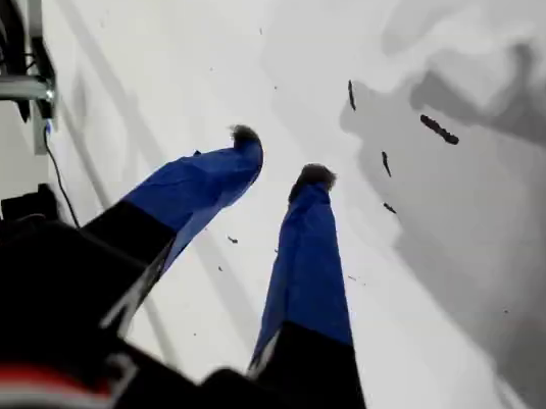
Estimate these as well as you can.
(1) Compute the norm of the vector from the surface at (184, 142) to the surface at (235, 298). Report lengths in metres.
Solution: 0.105m
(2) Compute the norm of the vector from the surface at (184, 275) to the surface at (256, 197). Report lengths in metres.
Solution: 0.124m
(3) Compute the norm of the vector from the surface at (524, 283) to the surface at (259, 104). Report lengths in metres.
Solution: 0.148m
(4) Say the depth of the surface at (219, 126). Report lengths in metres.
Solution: 0.285m
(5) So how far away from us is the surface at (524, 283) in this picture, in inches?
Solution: 6.1in
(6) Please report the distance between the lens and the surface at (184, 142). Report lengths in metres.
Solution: 0.324m
